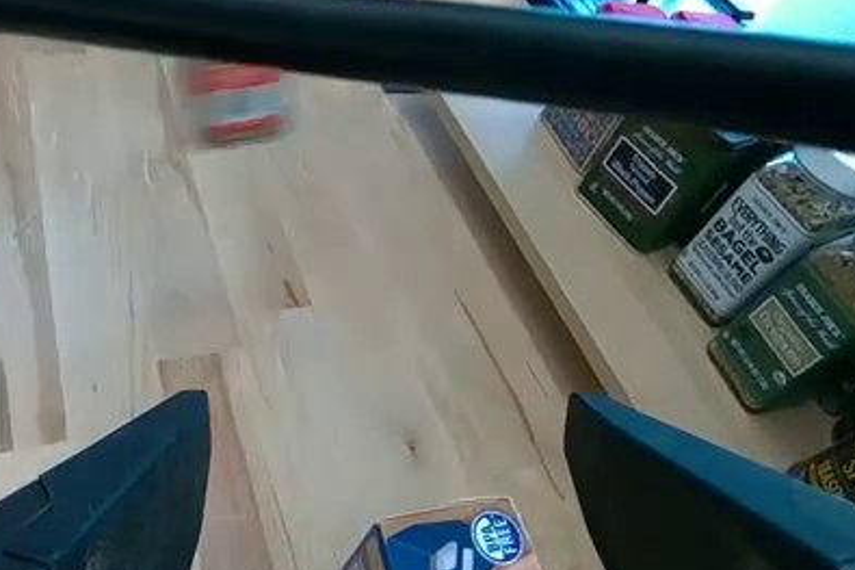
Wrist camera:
<question>Is the strip of image to the left of the white-lidded jar near <812, 191> wider than the strip to its right?</question>
<answer>yes</answer>
<question>Would packing the white-lidded jar near <812, 191> away shrink the tally of items right of the gripper in the camera's view?</question>
<answer>yes</answer>
